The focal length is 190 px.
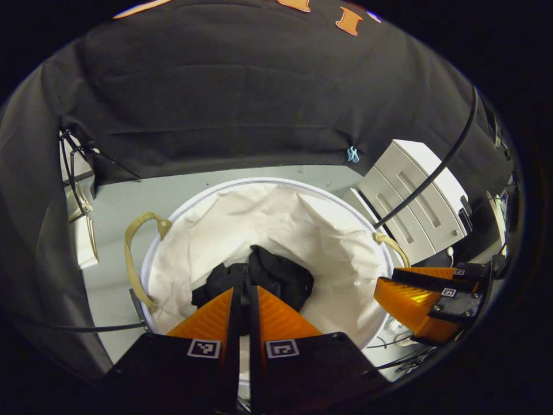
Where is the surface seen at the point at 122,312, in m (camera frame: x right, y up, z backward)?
(-0.522, -0.432, -0.375)

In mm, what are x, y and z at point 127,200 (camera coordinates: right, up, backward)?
(-672, 39, -636)

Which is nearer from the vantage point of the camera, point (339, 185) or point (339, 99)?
point (339, 99)

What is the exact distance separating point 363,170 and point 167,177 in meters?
1.166

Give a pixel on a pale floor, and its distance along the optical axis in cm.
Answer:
(136,195), 66.6 cm

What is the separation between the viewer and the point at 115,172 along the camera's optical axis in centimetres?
61.6

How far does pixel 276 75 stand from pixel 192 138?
441 millimetres

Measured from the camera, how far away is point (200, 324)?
8.0cm

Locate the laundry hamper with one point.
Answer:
[199,201]

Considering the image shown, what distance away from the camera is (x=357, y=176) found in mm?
1201

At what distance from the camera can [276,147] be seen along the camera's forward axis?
86.9 centimetres

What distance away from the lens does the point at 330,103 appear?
67.5 centimetres

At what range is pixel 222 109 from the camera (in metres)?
0.570

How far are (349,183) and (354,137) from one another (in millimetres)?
356

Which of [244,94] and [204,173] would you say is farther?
[204,173]

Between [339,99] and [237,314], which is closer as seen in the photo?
[237,314]

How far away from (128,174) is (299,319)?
0.957 meters

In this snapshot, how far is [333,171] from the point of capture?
1.165 metres

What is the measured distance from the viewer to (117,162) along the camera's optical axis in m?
0.577
